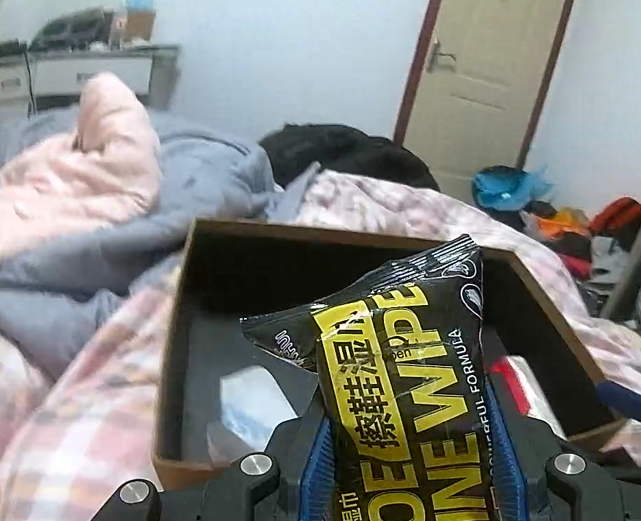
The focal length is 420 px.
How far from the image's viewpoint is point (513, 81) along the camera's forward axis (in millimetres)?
2141

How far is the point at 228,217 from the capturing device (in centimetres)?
57.6

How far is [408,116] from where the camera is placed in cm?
219.3

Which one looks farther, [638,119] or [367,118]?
[367,118]

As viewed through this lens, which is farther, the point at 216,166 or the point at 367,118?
the point at 367,118

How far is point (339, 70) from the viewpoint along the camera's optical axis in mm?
2028

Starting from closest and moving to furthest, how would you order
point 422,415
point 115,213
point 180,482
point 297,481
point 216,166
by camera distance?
point 297,481, point 422,415, point 180,482, point 115,213, point 216,166

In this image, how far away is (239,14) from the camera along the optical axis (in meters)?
1.805

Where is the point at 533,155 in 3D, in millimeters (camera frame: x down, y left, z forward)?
(-669, -1298, 2323)

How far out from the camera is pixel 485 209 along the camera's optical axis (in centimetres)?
207.8

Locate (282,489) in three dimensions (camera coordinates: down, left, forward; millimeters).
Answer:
(45, 9, 75)

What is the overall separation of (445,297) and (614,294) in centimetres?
141.6

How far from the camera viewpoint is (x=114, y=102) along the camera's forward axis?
1.770 feet

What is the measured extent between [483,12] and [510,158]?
3.089 feet

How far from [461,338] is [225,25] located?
2149mm

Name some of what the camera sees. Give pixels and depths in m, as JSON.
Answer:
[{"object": "brown box", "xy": [171, 358], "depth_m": 0.251}]

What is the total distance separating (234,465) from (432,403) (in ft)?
0.167

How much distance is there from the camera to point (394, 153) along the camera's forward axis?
1119 millimetres
